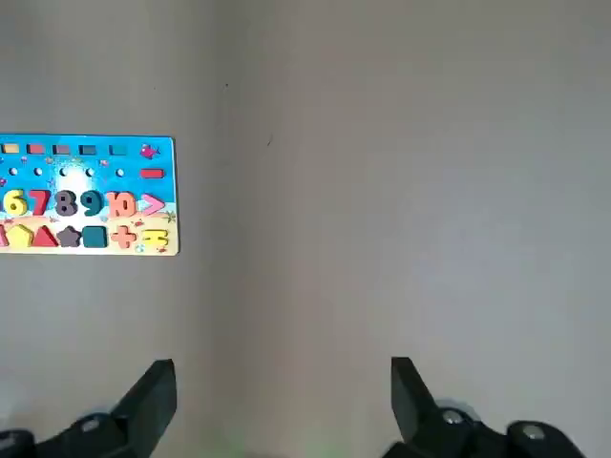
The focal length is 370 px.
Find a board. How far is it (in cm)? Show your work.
Position in the image: (81, 195)
Endpoints: (88, 253), (90, 136)
Span in pixels = sqrt((90 - 88)^2 + (253 - 136)^2) = 117 px
Actual span ≈ 17.6 cm
Depth = focal length * actual span / span in pixels = 370 * 17.6 / 117 = 55.7 cm
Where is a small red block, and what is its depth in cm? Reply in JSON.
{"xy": [43, 239], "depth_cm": 55.9}
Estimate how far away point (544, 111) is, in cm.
52.6
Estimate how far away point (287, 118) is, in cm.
53.4
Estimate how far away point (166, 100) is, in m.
0.527
